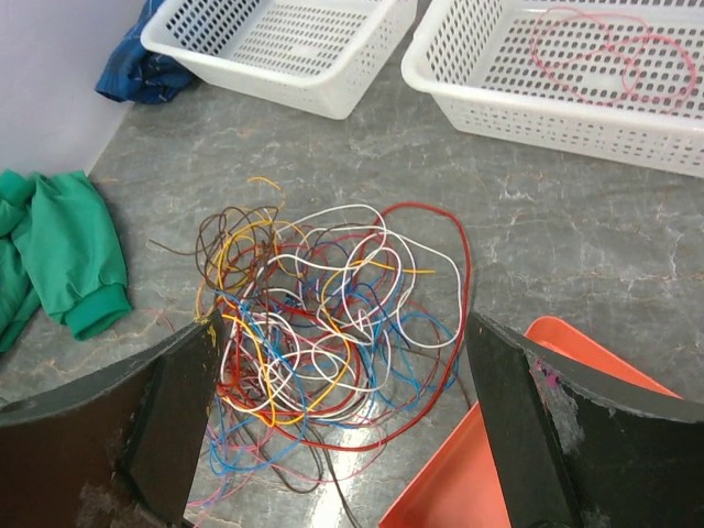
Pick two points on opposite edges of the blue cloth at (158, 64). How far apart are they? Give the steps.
Real span ≈ 12.5 cm
Endpoints: (122, 40), (187, 83)
Apparent span = √((187 − 122)² + (83 − 40)²) = 78 px
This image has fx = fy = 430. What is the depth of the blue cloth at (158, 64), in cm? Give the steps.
Distance = focal length × real span / apparent span = 430 × 12.5 / 78 = 68.9 cm
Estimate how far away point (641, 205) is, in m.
0.391
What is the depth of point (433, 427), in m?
0.369
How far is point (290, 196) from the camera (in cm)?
52.5
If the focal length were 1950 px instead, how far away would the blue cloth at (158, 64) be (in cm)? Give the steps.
Distance = focal length × real span / apparent span = 1950 × 12.5 / 78 = 312.5 cm
